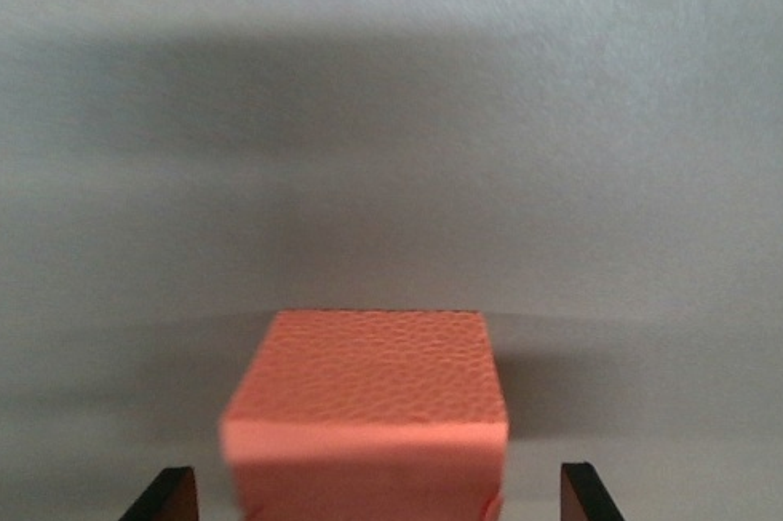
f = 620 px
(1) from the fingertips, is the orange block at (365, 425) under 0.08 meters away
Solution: Yes
